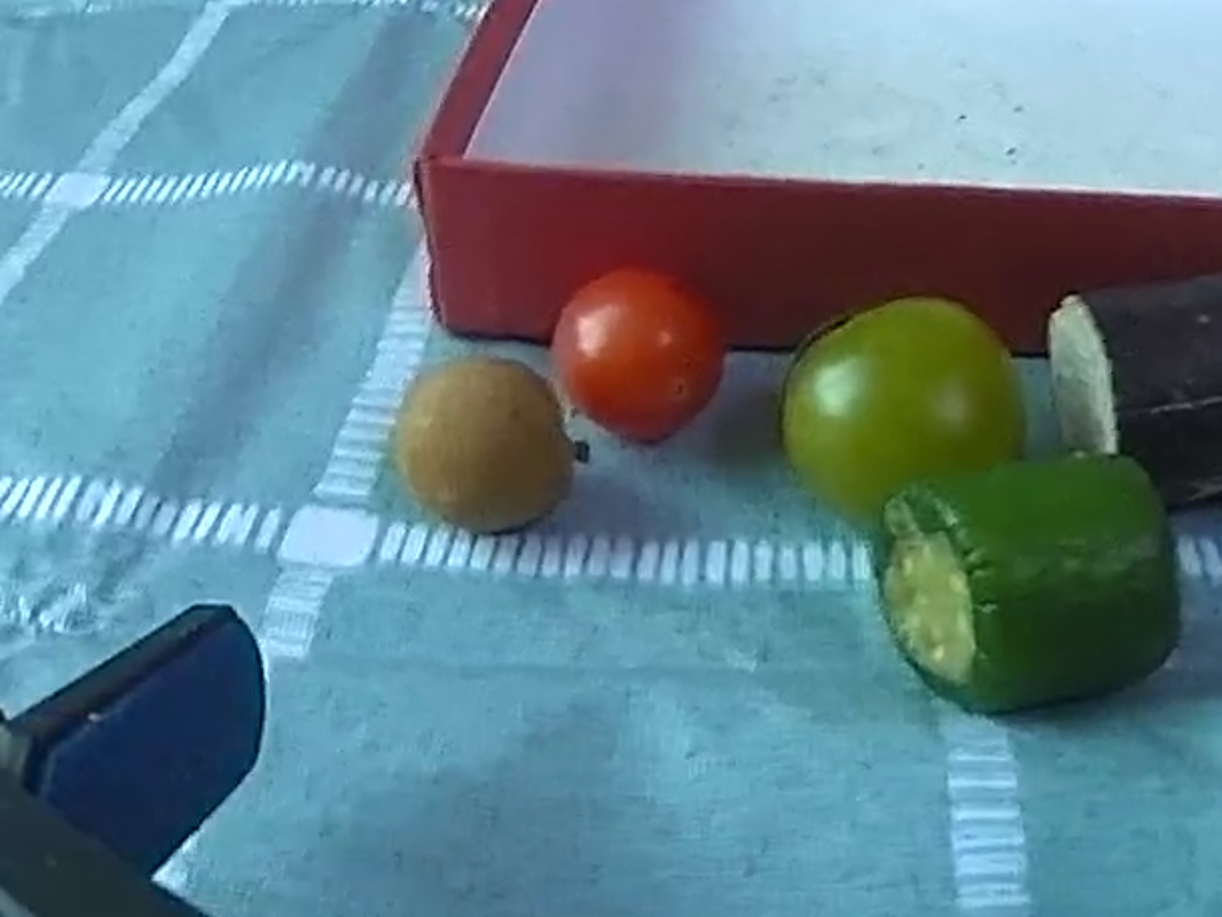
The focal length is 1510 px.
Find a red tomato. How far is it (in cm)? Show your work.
Location: (638, 350)
Edge pixels: (564, 305), (711, 404)
Size in pixels = sqrt((711 - 564)**2 + (404 - 305)**2) = 177 px
Actual size ~ 2.8 cm
Distance = focal length * actual size / size in pixels = 1510 * 2.8 / 177 = 23.9 cm
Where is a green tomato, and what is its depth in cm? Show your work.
Location: (901, 405)
Edge pixels: (787, 458), (1009, 350)
Size in pixels = sqrt((1009 - 787)**2 + (458 - 350)**2) = 247 px
Actual size ~ 3.5 cm
Distance = focal length * actual size / size in pixels = 1510 * 3.5 / 247 = 21.4 cm
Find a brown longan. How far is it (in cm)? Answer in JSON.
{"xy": [485, 445], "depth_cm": 21.0}
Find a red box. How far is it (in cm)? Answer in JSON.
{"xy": [1198, 246], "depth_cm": 23.9}
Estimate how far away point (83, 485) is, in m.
0.220
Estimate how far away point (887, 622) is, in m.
0.202
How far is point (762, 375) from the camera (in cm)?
25.4
